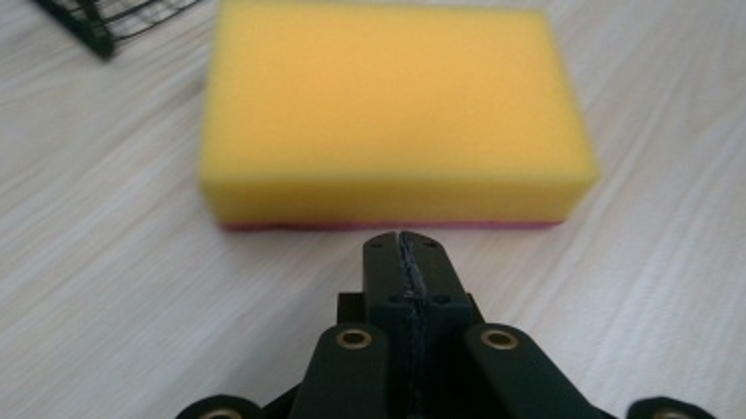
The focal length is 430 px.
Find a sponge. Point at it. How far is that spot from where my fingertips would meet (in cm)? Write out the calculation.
Where the fingertips would meet: at (398, 268), depth ≈ 11.4 cm
Sponge: at (391, 112), depth ≈ 12.4 cm
Forward = object depth - fingertip depth = 12.4 - 11.4 = 1.0 cm
Right of the fingertips ≈ -0.1 cm
Down from the fingertips ≈ -4.4 cm
Total distance = sqrt(forward^2 + right^2 + down^2) = sqrt(1.0^2 + (-0.1)^2 + (-4.4)^2) = 4.5 cm
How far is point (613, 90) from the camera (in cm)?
17.4
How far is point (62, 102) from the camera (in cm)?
15.3
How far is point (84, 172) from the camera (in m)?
0.14
